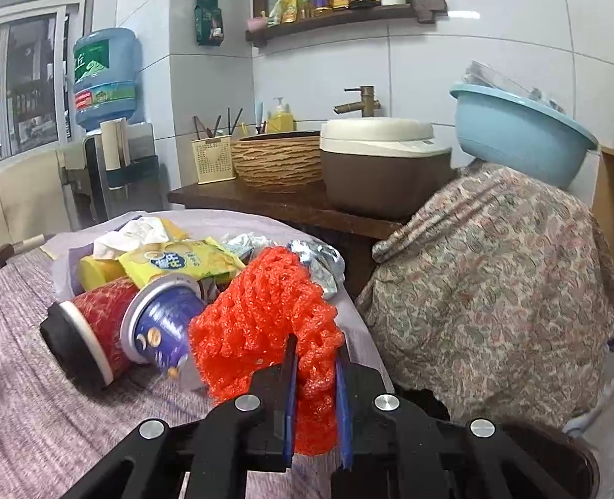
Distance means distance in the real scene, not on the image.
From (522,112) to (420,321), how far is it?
44.9cm

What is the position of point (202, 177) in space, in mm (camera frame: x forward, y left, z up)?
(1038, 369, 255)

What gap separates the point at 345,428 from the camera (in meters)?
0.07

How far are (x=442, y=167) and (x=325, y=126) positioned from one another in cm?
25.2

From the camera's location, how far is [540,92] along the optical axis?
46.8 cm

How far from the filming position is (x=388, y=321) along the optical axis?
631 mm

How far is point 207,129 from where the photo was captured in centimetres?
98.4

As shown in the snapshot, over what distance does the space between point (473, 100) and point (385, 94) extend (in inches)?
19.05

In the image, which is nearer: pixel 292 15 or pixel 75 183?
pixel 292 15

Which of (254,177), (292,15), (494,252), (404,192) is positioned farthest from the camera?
(292,15)

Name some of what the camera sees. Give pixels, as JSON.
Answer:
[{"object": "orange foam net", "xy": [264, 322]}]

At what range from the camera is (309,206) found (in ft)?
2.21

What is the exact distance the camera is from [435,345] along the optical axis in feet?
1.96

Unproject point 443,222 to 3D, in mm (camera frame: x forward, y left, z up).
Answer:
(507, -236, 49)

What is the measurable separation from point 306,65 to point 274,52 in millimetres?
172

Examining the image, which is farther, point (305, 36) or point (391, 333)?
point (305, 36)

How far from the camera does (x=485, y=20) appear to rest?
0.63 m

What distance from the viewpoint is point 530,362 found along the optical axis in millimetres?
471
